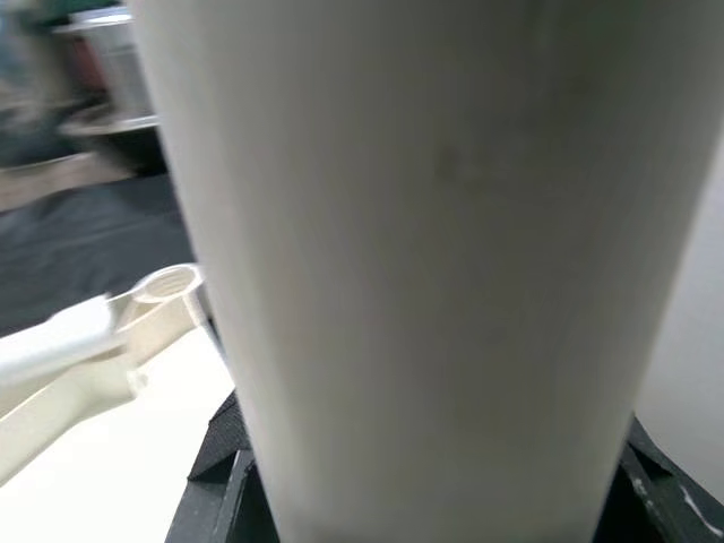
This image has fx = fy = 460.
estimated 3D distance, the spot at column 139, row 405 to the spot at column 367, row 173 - 274 millimeters
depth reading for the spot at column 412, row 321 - 52 millimeters
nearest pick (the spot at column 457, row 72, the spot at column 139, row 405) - the spot at column 457, row 72
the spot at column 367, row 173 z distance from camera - 45 millimeters
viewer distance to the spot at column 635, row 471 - 64 millimeters
